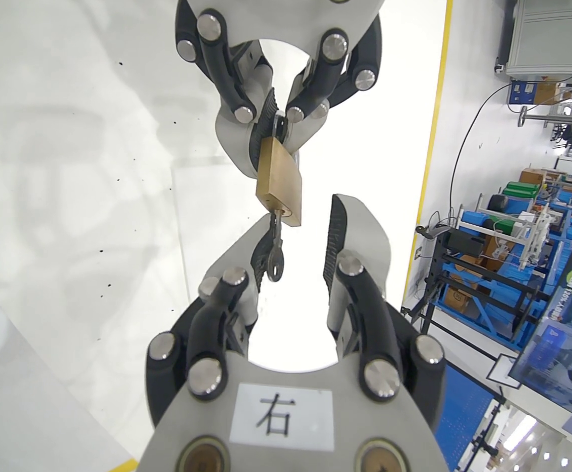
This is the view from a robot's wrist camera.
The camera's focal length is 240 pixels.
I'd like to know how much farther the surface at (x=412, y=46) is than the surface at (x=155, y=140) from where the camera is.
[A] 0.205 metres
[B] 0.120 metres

B

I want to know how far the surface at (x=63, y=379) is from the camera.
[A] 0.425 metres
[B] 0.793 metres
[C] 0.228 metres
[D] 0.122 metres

C

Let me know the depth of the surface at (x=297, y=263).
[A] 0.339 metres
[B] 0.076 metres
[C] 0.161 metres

A

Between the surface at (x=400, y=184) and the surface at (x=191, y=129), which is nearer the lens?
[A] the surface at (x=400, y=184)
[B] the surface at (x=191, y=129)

B

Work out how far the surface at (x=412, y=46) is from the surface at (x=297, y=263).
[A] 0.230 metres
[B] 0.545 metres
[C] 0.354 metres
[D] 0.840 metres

C

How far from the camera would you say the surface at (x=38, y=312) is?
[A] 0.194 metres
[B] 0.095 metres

A

